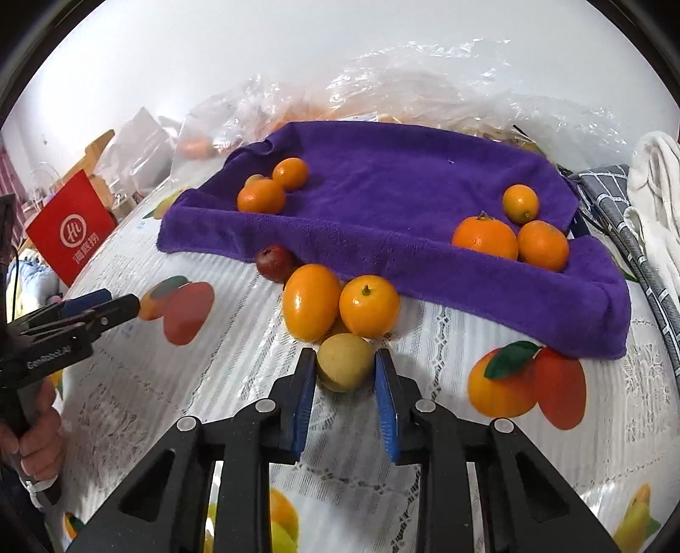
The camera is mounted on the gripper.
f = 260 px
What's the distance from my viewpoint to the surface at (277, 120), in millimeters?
292 millimeters
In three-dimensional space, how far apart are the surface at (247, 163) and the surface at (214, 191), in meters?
0.057 meters
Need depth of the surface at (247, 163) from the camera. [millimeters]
239 millimeters
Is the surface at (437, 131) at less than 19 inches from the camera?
yes
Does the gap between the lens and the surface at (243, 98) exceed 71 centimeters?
no
